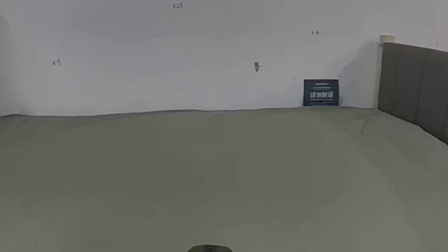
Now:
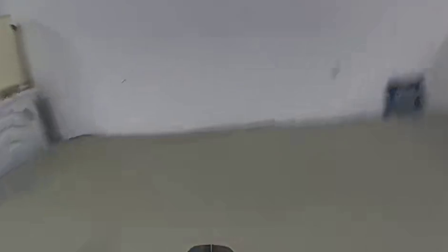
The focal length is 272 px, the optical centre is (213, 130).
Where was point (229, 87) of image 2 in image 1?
[156, 74]
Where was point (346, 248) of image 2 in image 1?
[260, 211]
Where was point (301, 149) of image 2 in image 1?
[220, 133]
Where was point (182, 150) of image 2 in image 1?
[107, 130]
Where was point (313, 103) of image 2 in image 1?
[235, 93]
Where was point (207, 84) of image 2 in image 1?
[136, 69]
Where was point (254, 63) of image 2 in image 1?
[182, 52]
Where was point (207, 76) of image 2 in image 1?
[137, 62]
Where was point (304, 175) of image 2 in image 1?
[222, 154]
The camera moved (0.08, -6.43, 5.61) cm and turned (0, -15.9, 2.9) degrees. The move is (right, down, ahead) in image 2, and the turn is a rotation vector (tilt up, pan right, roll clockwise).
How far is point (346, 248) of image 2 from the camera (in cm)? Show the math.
Match in image 1: (260, 211)
Lens distortion: too large to triangulate
Estimated depth ≈ 46.1 cm
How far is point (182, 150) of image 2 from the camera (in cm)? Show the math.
Match in image 1: (107, 130)
Lens distortion: too large to triangulate
Estimated depth ≈ 108.0 cm
